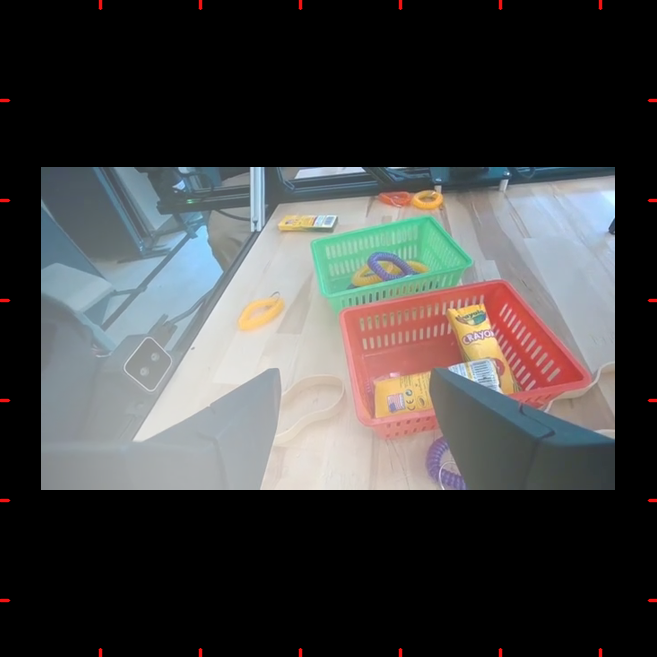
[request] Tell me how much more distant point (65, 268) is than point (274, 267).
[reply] 28.2 cm
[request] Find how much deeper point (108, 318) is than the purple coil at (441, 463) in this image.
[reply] 163.6 cm
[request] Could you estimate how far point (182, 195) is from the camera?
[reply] 62.9 cm
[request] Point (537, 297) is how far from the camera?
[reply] 31.4 cm
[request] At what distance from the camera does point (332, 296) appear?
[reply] 27.7 cm
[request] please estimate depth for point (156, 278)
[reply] 210.7 cm
